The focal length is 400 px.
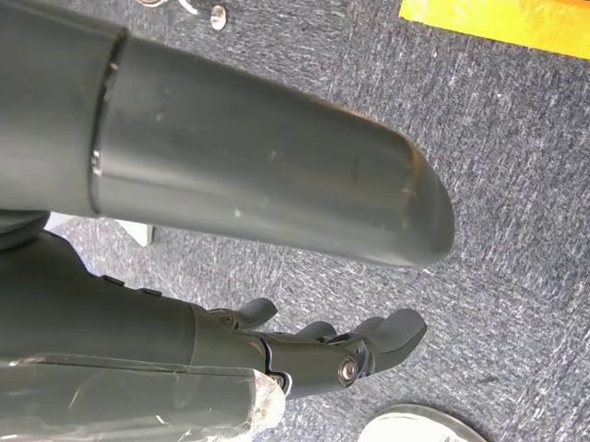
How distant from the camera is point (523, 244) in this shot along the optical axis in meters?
0.540

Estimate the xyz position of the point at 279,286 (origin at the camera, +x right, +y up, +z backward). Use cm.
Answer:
(-3.1, -14.3, -86.2)

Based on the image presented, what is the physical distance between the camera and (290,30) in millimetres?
738

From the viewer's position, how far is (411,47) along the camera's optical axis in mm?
598

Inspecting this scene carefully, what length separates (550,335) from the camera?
21.09 inches

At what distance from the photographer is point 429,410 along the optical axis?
66.9cm

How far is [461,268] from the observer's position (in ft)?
1.974

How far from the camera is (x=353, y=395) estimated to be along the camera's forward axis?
2.550 ft

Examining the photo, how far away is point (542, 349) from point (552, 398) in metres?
0.073

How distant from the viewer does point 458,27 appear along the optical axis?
551mm

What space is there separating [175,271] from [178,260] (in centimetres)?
3.8

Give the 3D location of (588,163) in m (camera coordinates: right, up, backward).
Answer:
(0.369, 0.073, -0.476)

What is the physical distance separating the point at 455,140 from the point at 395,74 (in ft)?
0.477

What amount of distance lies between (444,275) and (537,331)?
0.491 feet

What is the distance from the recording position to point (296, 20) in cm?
72.6

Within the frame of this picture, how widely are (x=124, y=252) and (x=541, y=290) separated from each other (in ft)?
3.791

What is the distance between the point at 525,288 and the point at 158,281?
973 millimetres

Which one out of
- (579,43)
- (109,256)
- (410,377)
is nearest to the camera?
(579,43)

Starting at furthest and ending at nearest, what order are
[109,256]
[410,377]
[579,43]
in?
[109,256] > [410,377] > [579,43]

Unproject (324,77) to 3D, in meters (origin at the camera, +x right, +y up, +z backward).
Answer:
(0.054, 0.255, -0.706)

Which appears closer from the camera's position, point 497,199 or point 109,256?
point 497,199

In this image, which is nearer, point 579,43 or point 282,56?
point 579,43

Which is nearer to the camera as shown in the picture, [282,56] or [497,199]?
[497,199]
